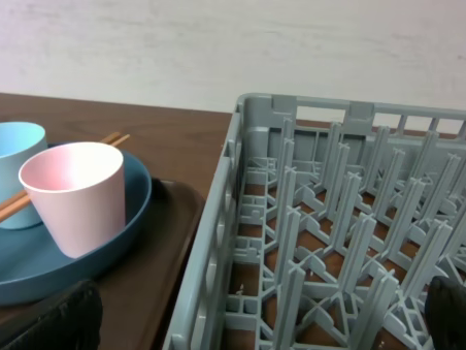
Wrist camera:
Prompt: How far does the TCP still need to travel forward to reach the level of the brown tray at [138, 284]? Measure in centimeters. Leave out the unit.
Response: 14.8

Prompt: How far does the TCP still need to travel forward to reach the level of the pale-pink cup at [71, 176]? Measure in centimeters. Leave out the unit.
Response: 20.2

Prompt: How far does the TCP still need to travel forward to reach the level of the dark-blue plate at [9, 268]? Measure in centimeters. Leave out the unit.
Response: 15.3

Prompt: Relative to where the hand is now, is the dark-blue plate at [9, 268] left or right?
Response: left

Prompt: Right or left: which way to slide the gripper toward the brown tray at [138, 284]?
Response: left

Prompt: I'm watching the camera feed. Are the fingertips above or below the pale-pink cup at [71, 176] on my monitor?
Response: below

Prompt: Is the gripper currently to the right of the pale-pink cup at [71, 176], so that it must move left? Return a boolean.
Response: true

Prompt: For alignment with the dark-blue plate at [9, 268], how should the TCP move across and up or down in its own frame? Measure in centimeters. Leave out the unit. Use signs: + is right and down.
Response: (-21.0, 11.1)

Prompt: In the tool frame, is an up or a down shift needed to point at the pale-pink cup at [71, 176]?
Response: down

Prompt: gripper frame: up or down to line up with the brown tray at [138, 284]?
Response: down

